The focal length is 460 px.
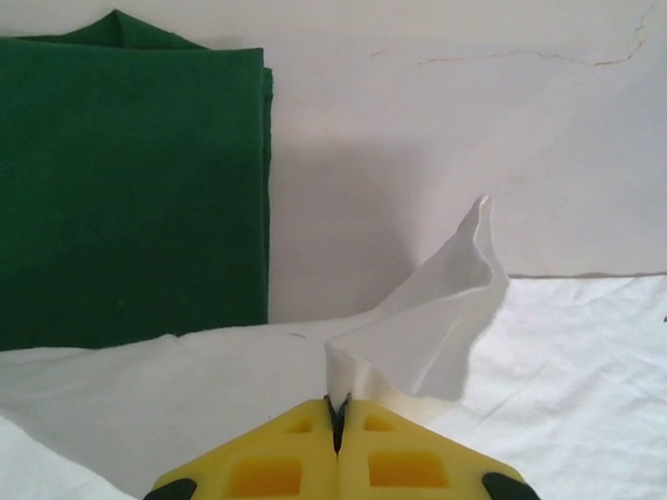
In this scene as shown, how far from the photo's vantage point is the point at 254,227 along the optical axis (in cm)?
23.9

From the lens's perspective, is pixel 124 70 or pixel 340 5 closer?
pixel 124 70

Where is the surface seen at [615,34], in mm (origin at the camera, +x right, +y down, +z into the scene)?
(217, -166, 353)

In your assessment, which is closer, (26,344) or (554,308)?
(26,344)

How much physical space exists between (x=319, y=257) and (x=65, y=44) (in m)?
0.172

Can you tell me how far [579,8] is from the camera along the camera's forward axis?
0.351 m

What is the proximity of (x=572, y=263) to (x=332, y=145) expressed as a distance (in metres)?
0.171

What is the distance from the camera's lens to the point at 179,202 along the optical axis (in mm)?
230

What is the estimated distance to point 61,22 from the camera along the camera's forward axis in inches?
10.03

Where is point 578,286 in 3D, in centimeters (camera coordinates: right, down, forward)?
(15.4, 2.3, 28.8)

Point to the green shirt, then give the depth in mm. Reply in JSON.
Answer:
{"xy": [99, 187], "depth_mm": 222}

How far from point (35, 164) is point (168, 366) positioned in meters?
0.116

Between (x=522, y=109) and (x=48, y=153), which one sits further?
(x=522, y=109)

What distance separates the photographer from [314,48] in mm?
289

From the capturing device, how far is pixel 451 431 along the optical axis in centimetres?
24.6

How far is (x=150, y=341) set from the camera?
21.0 cm

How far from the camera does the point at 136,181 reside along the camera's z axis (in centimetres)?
22.7

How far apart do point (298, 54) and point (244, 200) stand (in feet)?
0.353
